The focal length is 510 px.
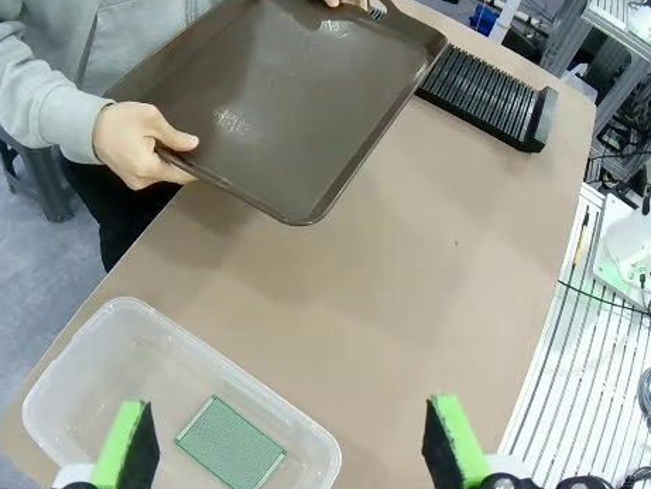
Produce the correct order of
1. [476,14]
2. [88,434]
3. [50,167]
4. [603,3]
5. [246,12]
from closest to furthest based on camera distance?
[88,434] < [246,12] < [50,167] < [603,3] < [476,14]

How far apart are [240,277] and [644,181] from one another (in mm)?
2279

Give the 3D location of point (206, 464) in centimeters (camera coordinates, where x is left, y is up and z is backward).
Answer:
(14.3, -27.0, -57.3)

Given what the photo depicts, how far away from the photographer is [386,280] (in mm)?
739

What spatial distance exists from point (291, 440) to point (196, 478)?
128 millimetres

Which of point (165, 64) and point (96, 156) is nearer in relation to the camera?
point (96, 156)

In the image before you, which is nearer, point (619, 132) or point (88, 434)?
point (88, 434)

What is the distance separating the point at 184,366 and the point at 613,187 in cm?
213.5

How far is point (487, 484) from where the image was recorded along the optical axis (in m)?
0.104

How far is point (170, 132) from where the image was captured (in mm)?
516

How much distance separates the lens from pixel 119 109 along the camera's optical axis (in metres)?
0.499

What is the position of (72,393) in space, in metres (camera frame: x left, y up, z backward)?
(0.305, -0.182, -0.548)

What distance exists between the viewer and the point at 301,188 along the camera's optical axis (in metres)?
0.542

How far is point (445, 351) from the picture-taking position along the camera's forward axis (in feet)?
2.312

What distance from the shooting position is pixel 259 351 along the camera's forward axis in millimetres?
657

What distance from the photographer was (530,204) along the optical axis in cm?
86.2

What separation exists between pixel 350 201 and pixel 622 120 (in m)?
1.938

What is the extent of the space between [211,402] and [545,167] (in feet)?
2.398

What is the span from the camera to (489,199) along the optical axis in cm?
84.8

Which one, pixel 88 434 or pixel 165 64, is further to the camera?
pixel 165 64

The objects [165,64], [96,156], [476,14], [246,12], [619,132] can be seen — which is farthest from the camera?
[476,14]

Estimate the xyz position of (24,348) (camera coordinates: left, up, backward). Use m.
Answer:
(0.942, -0.327, -1.386)

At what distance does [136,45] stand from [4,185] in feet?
4.455
